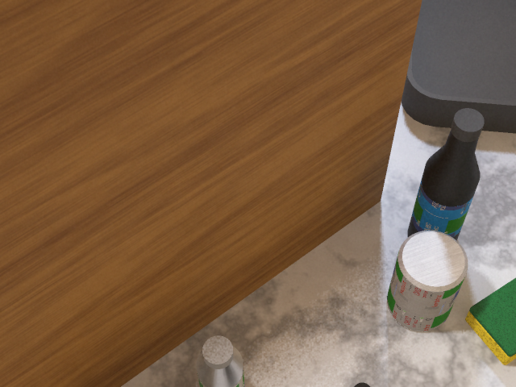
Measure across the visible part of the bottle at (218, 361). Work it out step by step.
Physical size ≈ 4.5 cm
Opposite edges: (197, 361), (242, 361)
Size in pixels = 242 - 197 = 45 px
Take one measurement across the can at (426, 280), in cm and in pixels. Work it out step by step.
Physical size ≈ 7.1 cm
Opposite edges: (394, 268), (457, 293)
Size in pixels = √((457 - 394)² + (293 - 268)²) = 68 px
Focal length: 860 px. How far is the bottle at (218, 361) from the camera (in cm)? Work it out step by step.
Depth = focal length × physical size / size in pixels = 860 × 4.5 / 45 = 86.0 cm
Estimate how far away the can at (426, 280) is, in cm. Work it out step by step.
Depth = focal length × physical size / size in pixels = 860 × 7.1 / 68 = 89.8 cm
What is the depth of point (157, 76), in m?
0.611
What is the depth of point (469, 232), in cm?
105.2
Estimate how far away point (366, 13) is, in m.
0.739
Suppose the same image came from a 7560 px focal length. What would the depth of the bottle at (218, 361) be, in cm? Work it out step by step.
Depth = focal length × physical size / size in pixels = 7560 × 4.5 / 45 = 756.0 cm
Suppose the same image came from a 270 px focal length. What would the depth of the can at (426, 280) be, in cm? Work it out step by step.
Depth = focal length × physical size / size in pixels = 270 × 7.1 / 68 = 28.2 cm
